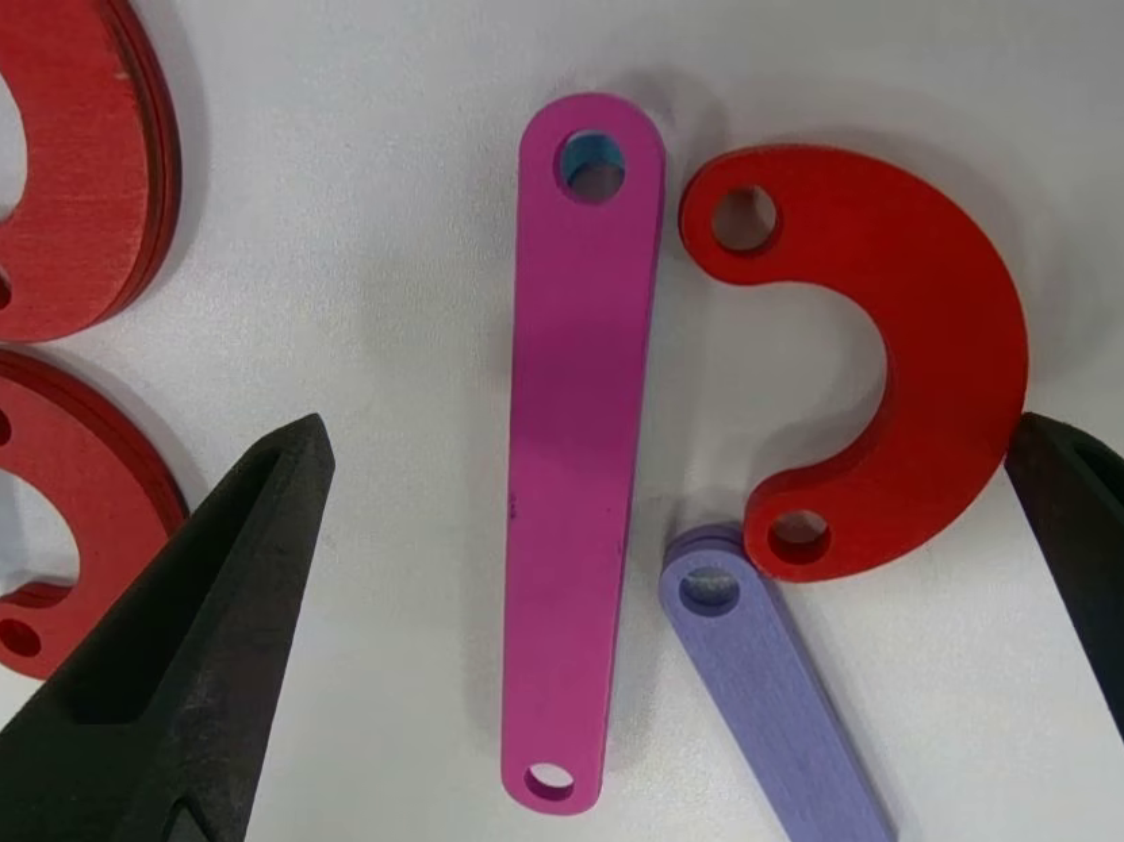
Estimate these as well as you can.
### Estimate the pink bar near (586, 241)'s real width, not how big it looks in the image.
0.8 inches

